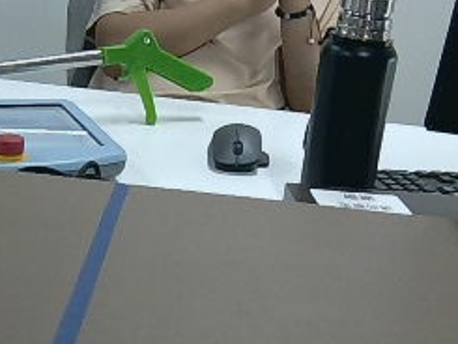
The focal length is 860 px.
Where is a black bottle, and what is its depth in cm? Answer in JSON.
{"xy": [356, 68], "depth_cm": 75.5}
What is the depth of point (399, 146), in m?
1.143
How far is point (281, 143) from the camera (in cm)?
111.9
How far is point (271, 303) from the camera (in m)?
0.458
